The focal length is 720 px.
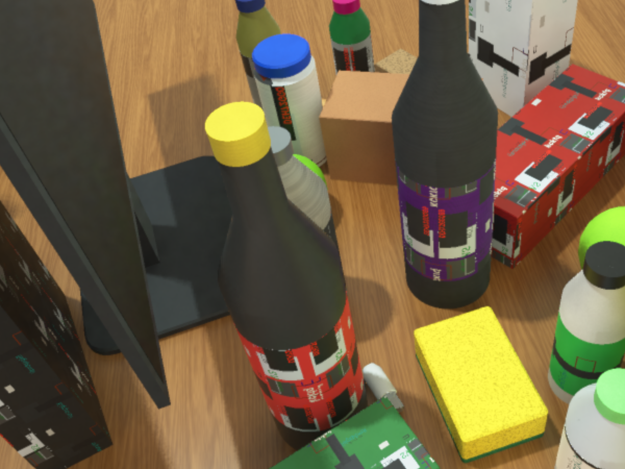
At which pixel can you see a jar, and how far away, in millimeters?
[291, 92], 683 millimeters

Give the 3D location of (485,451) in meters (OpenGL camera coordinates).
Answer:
(0.128, -0.160, -0.525)

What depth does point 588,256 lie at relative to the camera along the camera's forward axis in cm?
45.3

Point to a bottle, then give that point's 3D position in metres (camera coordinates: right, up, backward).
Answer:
(350, 33), at (0.042, 0.220, -0.785)

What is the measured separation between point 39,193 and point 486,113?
0.992ft

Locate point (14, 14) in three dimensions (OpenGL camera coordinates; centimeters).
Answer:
(-15.5, 11.4, -37.6)

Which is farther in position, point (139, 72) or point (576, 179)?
point (139, 72)

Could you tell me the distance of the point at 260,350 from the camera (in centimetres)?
45.1

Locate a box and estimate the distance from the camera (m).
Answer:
(521, 19), 0.682 m

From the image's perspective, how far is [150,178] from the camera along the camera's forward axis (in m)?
0.784

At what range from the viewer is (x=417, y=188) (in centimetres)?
52.5

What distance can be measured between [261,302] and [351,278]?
25.8 centimetres

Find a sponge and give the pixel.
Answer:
(479, 385)

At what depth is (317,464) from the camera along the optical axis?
468mm

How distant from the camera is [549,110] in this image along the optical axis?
670mm

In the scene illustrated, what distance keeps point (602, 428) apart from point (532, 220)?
0.759 ft

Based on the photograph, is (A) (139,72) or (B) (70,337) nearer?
(B) (70,337)

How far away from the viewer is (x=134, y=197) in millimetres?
678

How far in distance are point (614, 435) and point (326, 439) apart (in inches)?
7.10

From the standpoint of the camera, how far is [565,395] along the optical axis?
544 millimetres
